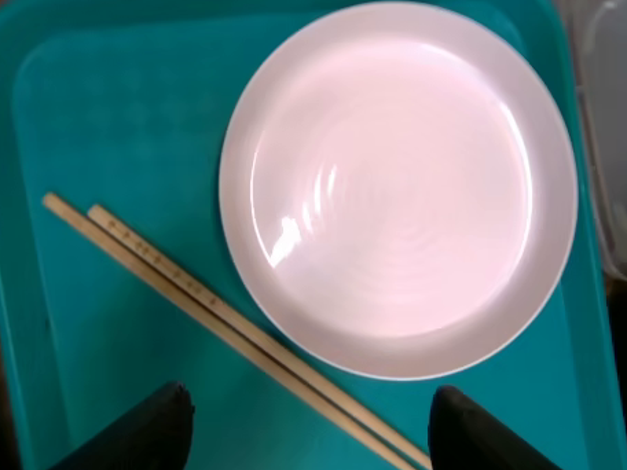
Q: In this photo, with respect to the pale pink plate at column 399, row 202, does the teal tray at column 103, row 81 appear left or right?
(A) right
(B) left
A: (B) left
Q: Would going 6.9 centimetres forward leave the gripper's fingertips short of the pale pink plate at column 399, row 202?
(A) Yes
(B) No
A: (A) Yes
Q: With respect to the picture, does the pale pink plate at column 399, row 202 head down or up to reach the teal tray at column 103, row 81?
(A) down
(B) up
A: (B) up
